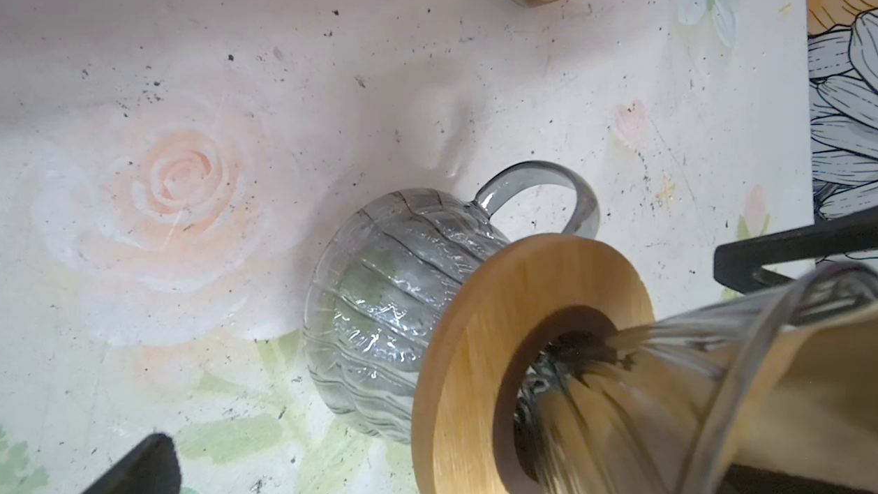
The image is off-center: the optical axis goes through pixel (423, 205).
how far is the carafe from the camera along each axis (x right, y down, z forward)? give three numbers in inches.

(-0.5, 1.5, 7.0)

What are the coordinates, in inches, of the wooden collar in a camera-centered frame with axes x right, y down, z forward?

(0.6, 1.8, 5.1)

